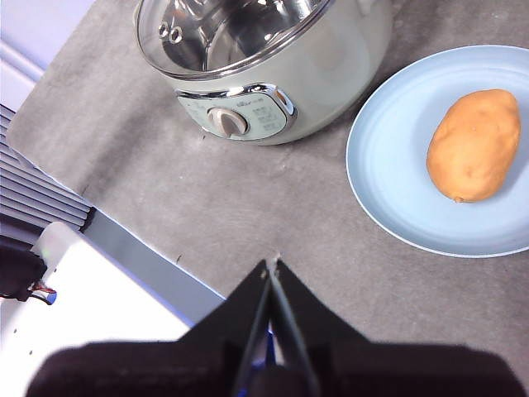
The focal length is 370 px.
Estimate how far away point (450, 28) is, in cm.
39.4
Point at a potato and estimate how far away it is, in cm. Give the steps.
Position in the image: (473, 145)
Opposite edges: (450, 198), (499, 89)
Size in pixels = √((499 − 450)² + (198 − 89)²) = 120 px
Real size ≈ 9.2 cm
Depth = focal length × real size ÷ size in pixels = 370 × 9.2 ÷ 120 = 28.4 cm
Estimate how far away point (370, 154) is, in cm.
37.0
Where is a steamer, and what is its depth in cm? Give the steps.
Position in the image: (331, 74)
Opposite edges: (159, 72), (375, 72)
Size in pixels = 375 − 159 = 216 px
Real size ≈ 20.8 cm
Depth = focal length × real size ÷ size in pixels = 370 × 20.8 ÷ 216 = 35.6 cm
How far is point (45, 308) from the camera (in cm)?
49.7
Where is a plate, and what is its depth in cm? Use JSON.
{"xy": [388, 183], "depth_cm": 35.3}
